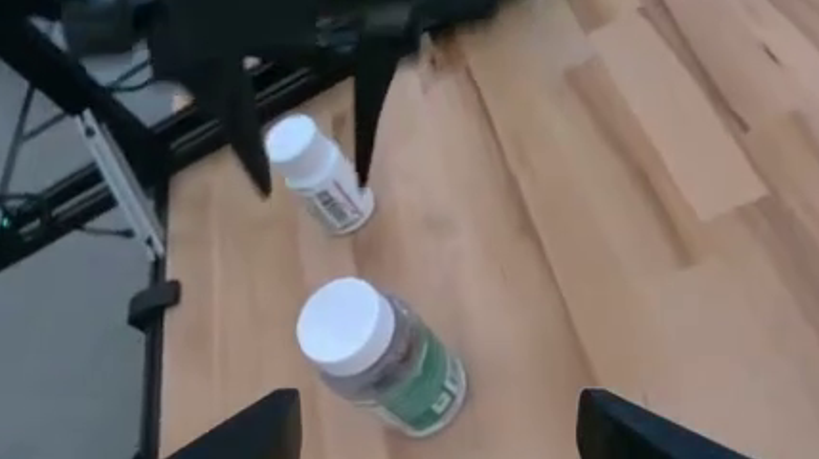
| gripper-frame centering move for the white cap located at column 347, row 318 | 1.2 inches to the left, then 2.5 inches down |
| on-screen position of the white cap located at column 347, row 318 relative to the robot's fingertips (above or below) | above |
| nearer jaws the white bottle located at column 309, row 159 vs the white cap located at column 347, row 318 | white cap |
